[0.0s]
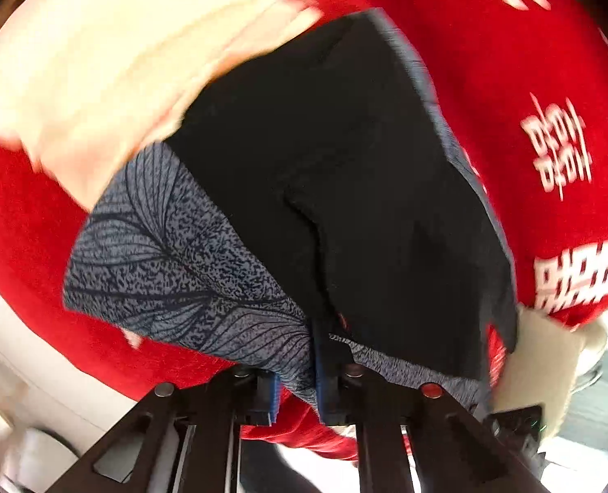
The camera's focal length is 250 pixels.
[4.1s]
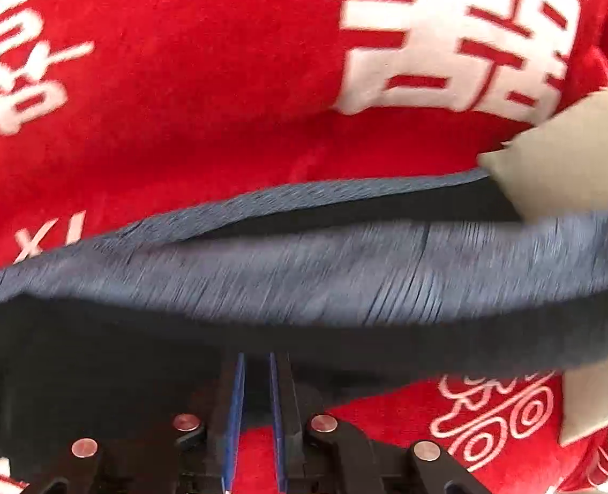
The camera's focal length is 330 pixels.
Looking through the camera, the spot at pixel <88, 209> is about 253 mm away.
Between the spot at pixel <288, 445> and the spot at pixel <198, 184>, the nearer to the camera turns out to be the spot at pixel <288, 445>.
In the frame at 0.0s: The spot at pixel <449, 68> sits 255 mm from the camera.
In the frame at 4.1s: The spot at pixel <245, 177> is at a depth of 285 mm.
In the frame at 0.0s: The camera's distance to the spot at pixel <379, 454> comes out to 41 mm.
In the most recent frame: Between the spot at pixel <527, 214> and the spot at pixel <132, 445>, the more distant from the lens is the spot at pixel <527, 214>.
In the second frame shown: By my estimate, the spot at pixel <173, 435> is 68 mm from the camera.
